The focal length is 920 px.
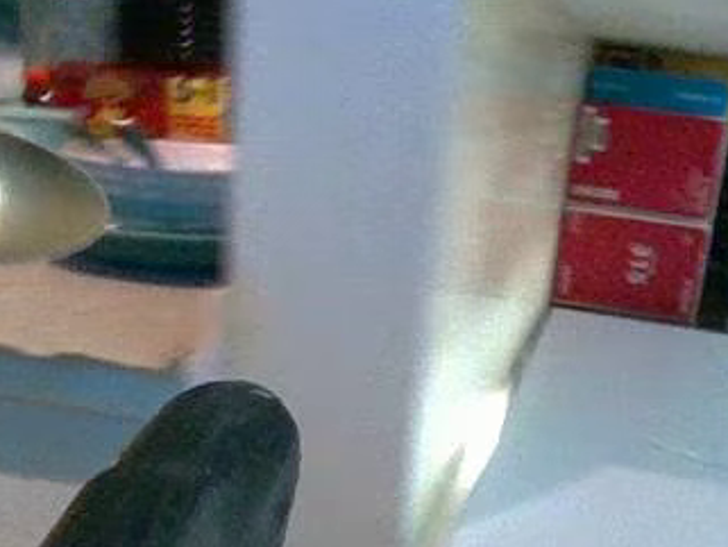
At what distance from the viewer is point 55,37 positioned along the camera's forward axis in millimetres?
955

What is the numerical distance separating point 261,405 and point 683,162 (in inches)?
34.06

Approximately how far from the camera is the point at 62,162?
1.005 ft

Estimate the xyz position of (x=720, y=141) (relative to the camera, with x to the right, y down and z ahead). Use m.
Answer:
(0.349, -0.130, 0.879)

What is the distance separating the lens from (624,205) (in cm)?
90.5

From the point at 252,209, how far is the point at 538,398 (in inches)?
12.75

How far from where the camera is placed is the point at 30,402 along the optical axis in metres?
0.459

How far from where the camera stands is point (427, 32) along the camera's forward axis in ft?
1.173

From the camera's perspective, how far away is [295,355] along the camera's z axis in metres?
0.405

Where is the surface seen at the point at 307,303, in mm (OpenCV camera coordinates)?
(-24, 13, 398)

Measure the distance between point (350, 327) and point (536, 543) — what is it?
0.151 m

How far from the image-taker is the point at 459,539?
1.462 ft

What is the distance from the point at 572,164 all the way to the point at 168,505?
2.883ft

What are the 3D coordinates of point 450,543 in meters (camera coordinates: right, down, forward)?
(0.042, 0.133, 0.441)

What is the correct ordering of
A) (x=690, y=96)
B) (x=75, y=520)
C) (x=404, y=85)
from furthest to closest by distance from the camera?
(x=690, y=96), (x=404, y=85), (x=75, y=520)

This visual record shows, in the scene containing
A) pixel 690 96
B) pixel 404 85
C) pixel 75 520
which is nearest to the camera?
pixel 75 520

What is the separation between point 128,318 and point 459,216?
174 millimetres

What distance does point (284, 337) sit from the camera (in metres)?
0.405

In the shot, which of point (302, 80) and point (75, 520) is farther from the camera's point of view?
point (302, 80)

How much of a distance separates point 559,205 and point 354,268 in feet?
1.740

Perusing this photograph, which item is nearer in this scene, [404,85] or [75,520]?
[75,520]

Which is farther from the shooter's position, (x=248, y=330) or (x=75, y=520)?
(x=248, y=330)

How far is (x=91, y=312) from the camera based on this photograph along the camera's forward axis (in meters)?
0.476
